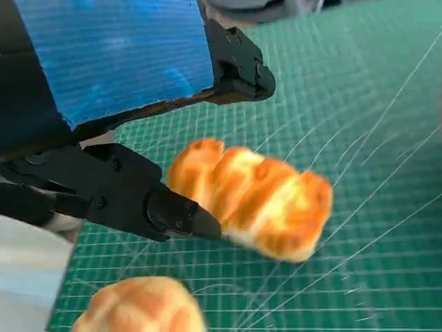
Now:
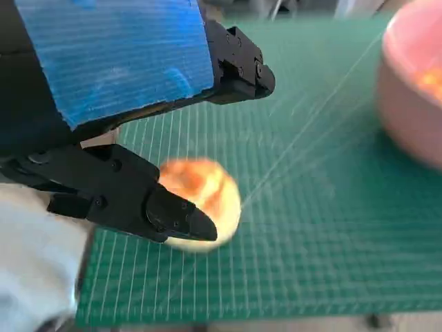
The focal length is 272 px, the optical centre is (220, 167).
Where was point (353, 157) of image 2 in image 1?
[427, 231]
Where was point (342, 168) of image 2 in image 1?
[405, 254]
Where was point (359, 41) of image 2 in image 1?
[430, 19]
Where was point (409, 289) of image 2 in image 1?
out of view
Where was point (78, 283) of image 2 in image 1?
out of view
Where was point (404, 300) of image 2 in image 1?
out of view
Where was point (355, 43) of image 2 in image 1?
[423, 24]
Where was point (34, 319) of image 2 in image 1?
out of view
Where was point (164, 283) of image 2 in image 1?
out of view
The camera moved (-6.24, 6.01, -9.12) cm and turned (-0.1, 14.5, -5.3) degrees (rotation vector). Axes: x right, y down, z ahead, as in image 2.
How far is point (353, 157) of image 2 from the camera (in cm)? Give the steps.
Same point in image 1: (427, 231)
Lens distortion: small
Without the rotation = (427, 231) rotated by (0.1, -14.5, 5.3) degrees = (329, 235)
Shift in y = 235 - 157 = 78 px
Pixels from centre = 235 - 167 = 68 px
Depth = (focal length * move down - pixels from centre * move ahead) / shift = (272 * 6.01 - 68 * (-9.12)) / 78 = (1634.72 - (-620.16)) / 78 = 2254.88 / 78 = 28.9 cm
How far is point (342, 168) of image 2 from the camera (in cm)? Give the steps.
Same point in image 1: (405, 254)
Lens distortion: small
Without the rotation = (405, 254) rotated by (0.1, -14.5, 5.3) degrees = (310, 255)
Shift in y = 255 - 168 = 87 px
Pixels from centre = 255 - 167 = 88 px
Depth = (focal length * move down - pixels from centre * move ahead) / shift = (272 * 6.01 - 88 * (-9.12)) / 87 = (1634.72 - (-802.56)) / 87 = 2437.28 / 87 = 28.0 cm
